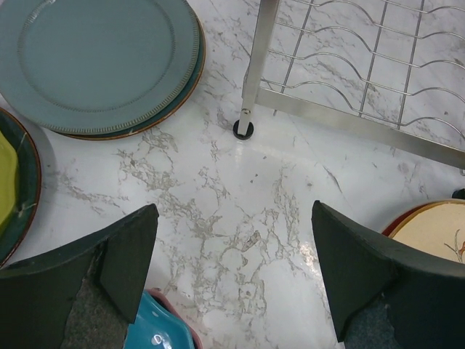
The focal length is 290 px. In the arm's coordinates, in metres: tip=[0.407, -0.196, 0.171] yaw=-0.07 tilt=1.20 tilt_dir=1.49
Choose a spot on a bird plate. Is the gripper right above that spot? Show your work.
Bird plate: at (437, 230)
Where the gripper would land: (231, 240)
Offset right in the image ≈ 0.200 m
Offset up in the image ≈ 0.007 m
Image right, in the arm's axes = (cos(yaw), sin(yaw)) = (cos(-0.07), sin(-0.07)) = (0.998, -0.070)
Image up, in the arm's axes = (-sin(yaw), cos(yaw)) = (0.070, 0.998)
Move = offset right × image right + offset up × image up = 0.200 × (0.998, -0.070) + 0.007 × (0.070, 0.998) = (0.200, -0.007) m
New position = tip + move = (0.407, -0.196) + (0.200, -0.007) = (0.607, -0.203) m
Length of the move = √(0.200² + (-0.007)²) = 0.200 m
Lined up (within 0.02 m)? 0.200 ≥ 0.02, so no
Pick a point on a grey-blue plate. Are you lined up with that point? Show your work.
Grey-blue plate: at (94, 61)
Where the gripper would land: (231, 240)
Offset right in the image ≈ -0.154 m
Offset up in the image ≈ 0.191 m
Image right, in the arm's axes = (cos(yaw), sin(yaw)) = (cos(-0.07), sin(-0.07)) = (0.998, -0.070)
Image up, in the arm's axes = (-sin(yaw), cos(yaw)) = (0.070, 0.998)
Move = offset right × image right + offset up × image up = -0.154 × (0.998, -0.070) + 0.191 × (0.070, 0.998) = (-0.140, 0.201) m
New position = tip + move = (0.407, -0.196) + (-0.140, 0.201) = (0.267, 0.005) m
Length of the move = √((-0.140)² + 0.201²) = 0.245 m
Lined up (within 0.02 m)? 0.245 ≥ 0.02, so no
